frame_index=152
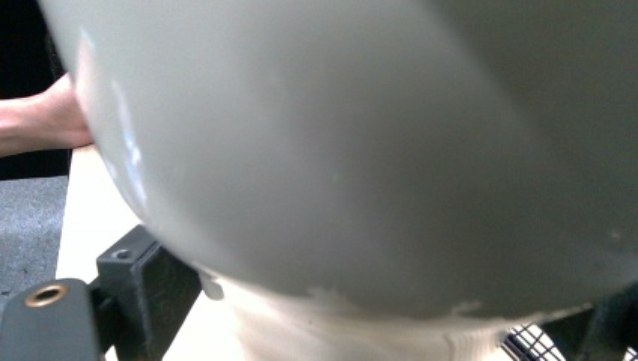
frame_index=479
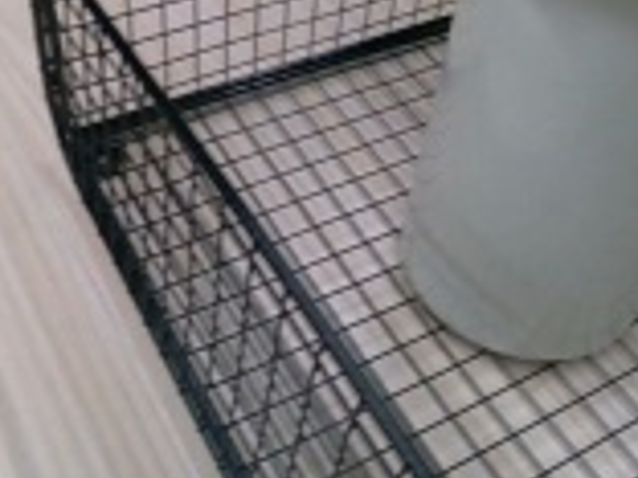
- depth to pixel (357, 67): 0.373 metres
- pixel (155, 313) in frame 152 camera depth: 0.069 metres
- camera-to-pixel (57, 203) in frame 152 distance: 1.279 metres
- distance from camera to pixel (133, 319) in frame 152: 0.066 metres
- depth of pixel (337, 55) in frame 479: 0.370 metres
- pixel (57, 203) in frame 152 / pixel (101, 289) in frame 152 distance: 1.563 metres
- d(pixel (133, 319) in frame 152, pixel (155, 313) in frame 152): 0.004 metres
